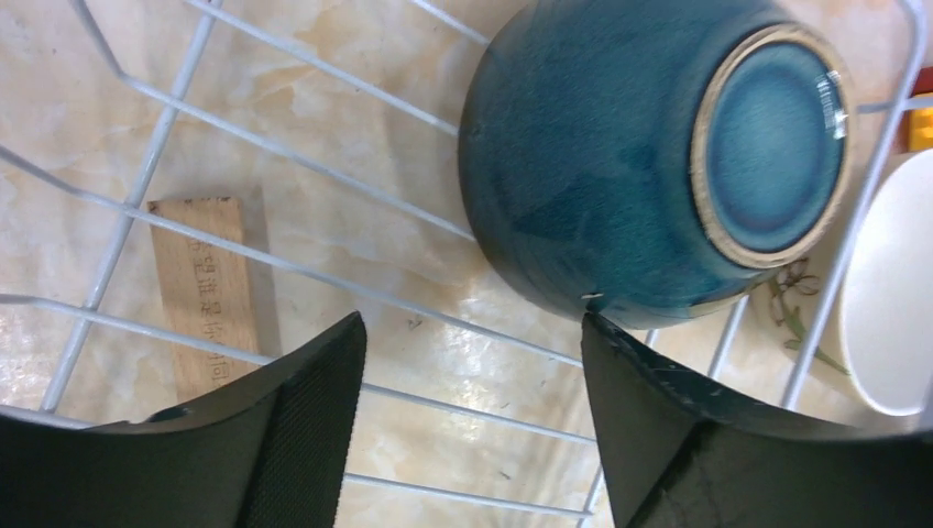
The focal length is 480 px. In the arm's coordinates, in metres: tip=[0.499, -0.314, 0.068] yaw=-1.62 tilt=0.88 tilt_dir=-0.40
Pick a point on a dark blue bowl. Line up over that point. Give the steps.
Dark blue bowl: pixel (656, 147)
Where the gripper would land: (433, 306)
Gap right in the image ≈ 0.026 m
Gap up in the image ≈ 0.049 m
Image right, in the arm's axes = (cos(yaw), sin(yaw)) = (cos(-1.62), sin(-1.62)) = (-0.049, -0.999)
Image up, in the arm's axes = (-sin(yaw), cos(yaw)) = (0.999, -0.049)
Move = gap right * image right + gap up * image up = 0.026 * (-0.049, -0.999) + 0.049 * (0.999, -0.049) = (0.048, -0.028) m
New position = tip + move = (0.499, -0.314) + (0.048, -0.028) = (0.547, -0.342) m
Length of the move = sqrt(0.048^2 + (-0.028)^2) = 0.056 m
Lined up already (within 0.02 m)? 0.056 >= 0.02, so no
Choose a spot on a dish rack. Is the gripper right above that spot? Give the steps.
Dish rack: pixel (86, 314)
Where the gripper would land: (433, 306)
Gap right in the image ≈ -0.112 m
Gap up in the image ≈ 0.003 m
Image right, in the arm's axes = (cos(yaw), sin(yaw)) = (cos(-1.62), sin(-1.62)) = (-0.049, -0.999)
Image up, in the arm's axes = (-sin(yaw), cos(yaw)) = (0.999, -0.049)
Move = gap right * image right + gap up * image up = -0.112 * (-0.049, -0.999) + 0.003 * (0.999, -0.049) = (0.008, 0.112) m
New position = tip + move = (0.499, -0.314) + (0.008, 0.112) = (0.507, -0.202) m
Length of the move = sqrt(0.008^2 + 0.112^2) = 0.112 m
Lined up (within 0.02 m)? 0.112 >= 0.02, so no
